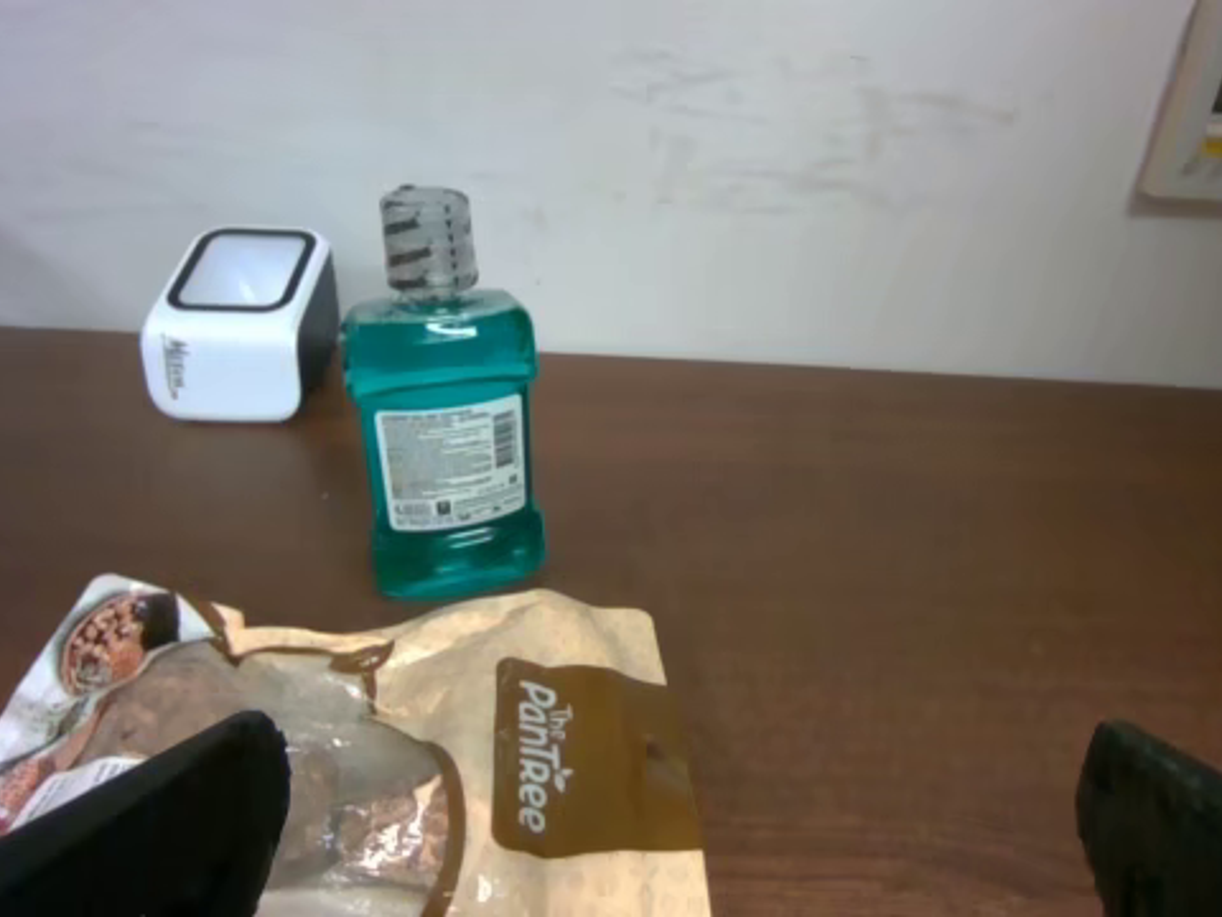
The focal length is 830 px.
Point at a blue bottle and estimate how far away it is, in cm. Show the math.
Position in the image: (441, 365)
Edges: (351, 395), (529, 387)
Span in the image = √((529 − 351)² + (395 − 387)²) = 178 px
True span ≈ 6.9 cm
Depth = focal length × true span ÷ span in the image = 830 × 6.9 ÷ 178 = 32.2 cm
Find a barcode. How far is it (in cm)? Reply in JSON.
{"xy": [510, 416], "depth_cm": 34.5}
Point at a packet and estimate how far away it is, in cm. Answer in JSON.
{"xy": [487, 742], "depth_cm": 27.0}
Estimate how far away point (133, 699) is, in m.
0.27
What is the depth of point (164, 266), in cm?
59.9
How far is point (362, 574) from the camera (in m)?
0.39
